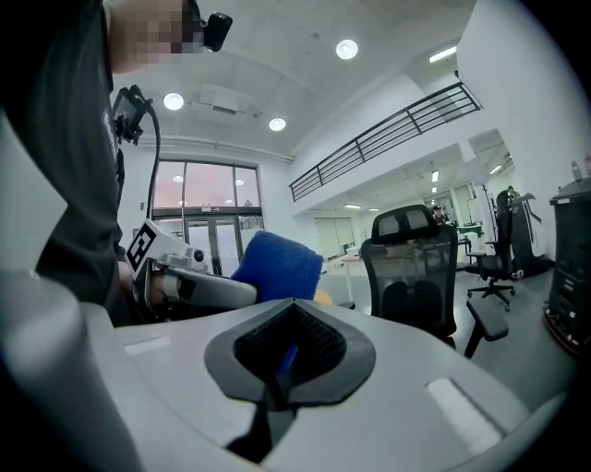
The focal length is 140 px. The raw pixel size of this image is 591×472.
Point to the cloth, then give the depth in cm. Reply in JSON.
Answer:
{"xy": [275, 265], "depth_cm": 13.1}

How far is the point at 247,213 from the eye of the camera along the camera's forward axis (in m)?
4.71

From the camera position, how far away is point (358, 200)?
4872mm

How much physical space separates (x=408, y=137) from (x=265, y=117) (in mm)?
3935

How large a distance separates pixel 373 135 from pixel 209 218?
17.440 ft

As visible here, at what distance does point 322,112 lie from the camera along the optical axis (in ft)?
11.67

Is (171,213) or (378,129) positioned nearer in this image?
(378,129)

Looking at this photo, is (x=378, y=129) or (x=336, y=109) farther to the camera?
(x=336, y=109)

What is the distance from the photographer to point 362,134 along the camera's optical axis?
306.1 cm

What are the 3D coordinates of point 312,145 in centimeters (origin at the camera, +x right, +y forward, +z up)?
(59.8, 459.8, 310.1)

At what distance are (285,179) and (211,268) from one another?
4.23 meters

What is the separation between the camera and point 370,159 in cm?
301.8

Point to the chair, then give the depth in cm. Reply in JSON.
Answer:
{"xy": [410, 272], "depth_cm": 57.8}

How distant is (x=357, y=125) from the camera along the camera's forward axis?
3.17 m

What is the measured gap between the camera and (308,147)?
4749 mm

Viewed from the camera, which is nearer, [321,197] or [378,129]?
[378,129]

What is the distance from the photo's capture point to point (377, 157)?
113.23 inches

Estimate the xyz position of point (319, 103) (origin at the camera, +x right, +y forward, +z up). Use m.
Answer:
(0.705, 3.252, 3.753)

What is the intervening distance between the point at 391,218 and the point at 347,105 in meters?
4.66
